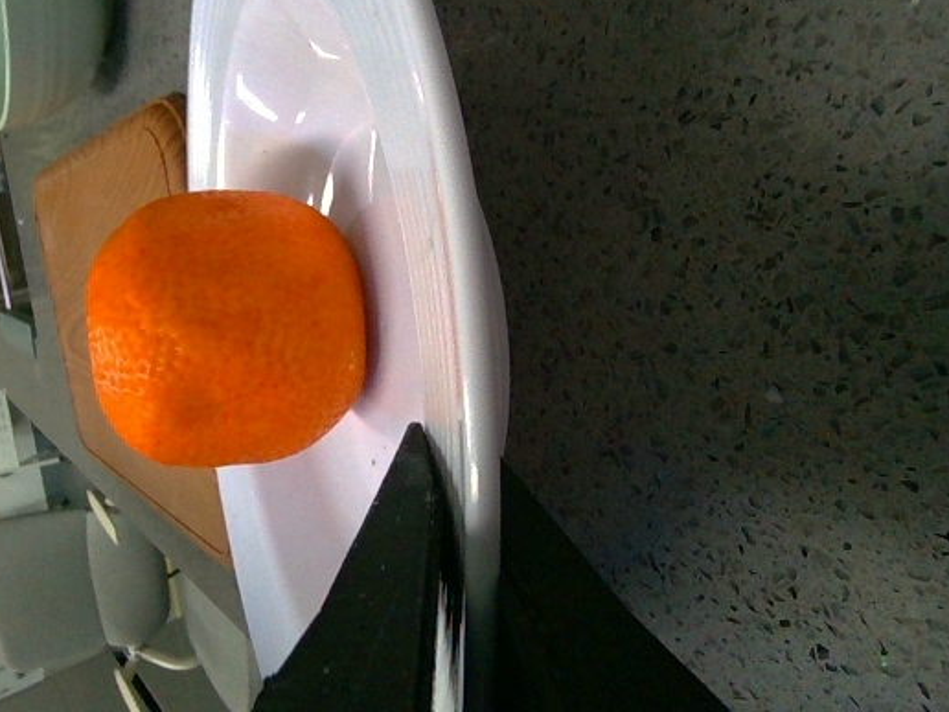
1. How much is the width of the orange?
The orange: about 6.1 cm.
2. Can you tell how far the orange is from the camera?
Approximately 14.9 cm.
